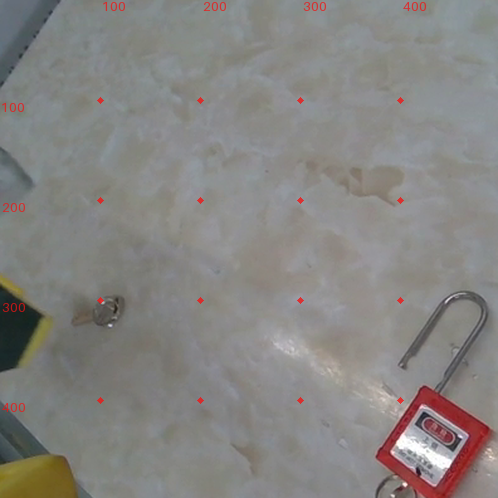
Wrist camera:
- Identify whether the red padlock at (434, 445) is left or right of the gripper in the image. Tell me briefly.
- Hmm, right.
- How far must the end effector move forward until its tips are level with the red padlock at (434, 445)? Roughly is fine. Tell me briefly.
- 11 centimetres.
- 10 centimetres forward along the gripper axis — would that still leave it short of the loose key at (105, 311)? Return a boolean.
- true
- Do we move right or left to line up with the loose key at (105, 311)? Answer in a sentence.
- That's left.
